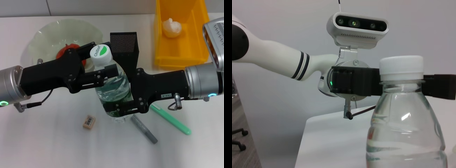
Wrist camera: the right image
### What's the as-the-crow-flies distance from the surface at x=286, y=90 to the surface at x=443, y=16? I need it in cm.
61.3

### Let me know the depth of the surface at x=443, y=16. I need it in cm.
74.9

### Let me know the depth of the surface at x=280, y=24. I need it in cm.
72.0

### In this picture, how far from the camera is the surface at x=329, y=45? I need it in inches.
29.6

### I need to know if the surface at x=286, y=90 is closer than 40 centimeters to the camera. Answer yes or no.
No.

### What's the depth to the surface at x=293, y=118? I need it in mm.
795

